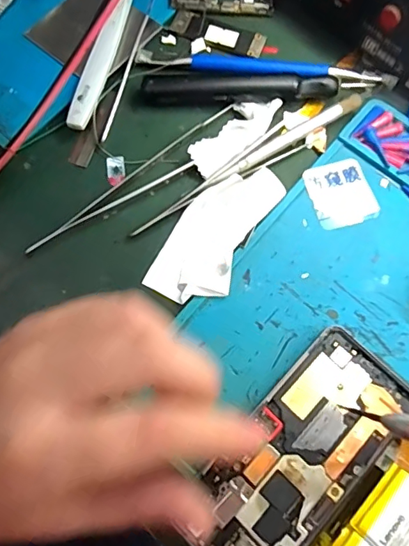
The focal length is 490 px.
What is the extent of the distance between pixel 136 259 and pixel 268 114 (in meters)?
0.12

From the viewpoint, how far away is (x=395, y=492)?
9.71 inches

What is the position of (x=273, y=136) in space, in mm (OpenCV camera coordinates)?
(42, -84, 299)

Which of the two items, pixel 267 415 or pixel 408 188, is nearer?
pixel 267 415

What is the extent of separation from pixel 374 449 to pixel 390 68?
230 millimetres

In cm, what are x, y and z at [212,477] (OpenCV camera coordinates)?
(0.4, 9.7, 24.3)

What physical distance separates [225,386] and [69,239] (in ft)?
0.39

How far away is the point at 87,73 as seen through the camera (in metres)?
0.31

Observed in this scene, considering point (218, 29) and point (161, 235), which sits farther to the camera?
point (218, 29)

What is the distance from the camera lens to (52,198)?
11.41 inches

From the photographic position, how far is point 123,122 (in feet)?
1.01

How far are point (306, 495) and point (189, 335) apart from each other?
3.76 inches

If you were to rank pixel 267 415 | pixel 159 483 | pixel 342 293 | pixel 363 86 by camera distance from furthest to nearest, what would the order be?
pixel 363 86 > pixel 342 293 > pixel 267 415 > pixel 159 483

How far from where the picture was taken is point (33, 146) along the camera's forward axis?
302 millimetres

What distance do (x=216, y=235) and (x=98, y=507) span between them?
0.16 meters

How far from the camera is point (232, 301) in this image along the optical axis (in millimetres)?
276

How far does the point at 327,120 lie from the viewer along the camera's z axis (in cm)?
30.4

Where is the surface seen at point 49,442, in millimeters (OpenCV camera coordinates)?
(-51, 55, 165)

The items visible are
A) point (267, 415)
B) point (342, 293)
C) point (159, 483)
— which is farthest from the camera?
point (342, 293)

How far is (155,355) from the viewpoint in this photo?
17.4cm

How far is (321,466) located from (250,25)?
28.0 centimetres

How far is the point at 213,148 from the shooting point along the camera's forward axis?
0.29 m
